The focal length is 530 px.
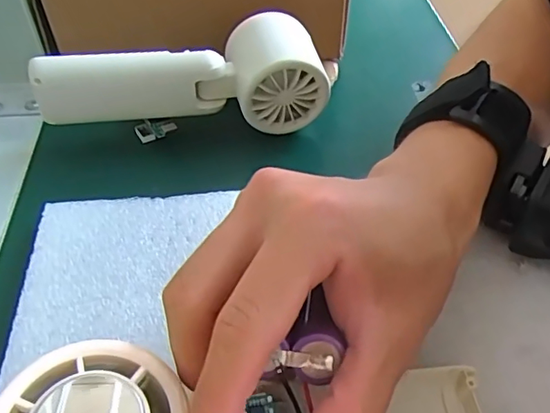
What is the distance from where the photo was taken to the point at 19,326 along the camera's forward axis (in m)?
0.231

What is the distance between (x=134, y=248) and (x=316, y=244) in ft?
0.444

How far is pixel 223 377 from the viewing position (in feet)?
0.470

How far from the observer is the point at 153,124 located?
0.325 meters

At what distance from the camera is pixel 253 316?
143 millimetres

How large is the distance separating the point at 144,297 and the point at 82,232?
0.169 feet

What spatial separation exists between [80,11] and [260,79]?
139 mm

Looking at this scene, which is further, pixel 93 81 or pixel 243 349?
pixel 93 81

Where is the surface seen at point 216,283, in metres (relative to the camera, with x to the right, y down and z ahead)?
(-0.018, 0.023, 0.160)

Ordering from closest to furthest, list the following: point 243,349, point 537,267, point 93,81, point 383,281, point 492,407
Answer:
1. point 243,349
2. point 383,281
3. point 492,407
4. point 537,267
5. point 93,81

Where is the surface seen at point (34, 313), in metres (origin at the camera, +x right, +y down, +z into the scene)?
(-0.105, 0.047, 0.236)

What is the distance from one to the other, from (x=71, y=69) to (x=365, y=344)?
8.81 inches

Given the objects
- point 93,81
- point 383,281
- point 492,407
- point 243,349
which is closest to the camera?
point 243,349

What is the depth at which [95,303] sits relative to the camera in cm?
23.9

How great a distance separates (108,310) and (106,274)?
20 millimetres

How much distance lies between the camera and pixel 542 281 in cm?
24.4

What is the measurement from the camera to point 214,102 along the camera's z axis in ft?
1.057

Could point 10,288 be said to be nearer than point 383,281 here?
No

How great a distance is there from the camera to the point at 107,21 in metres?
0.356

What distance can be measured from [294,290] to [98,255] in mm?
141

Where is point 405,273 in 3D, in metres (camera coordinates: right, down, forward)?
(0.042, 0.021, 0.167)

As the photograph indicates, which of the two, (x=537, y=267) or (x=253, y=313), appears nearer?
(x=253, y=313)

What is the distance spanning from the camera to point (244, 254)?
162mm
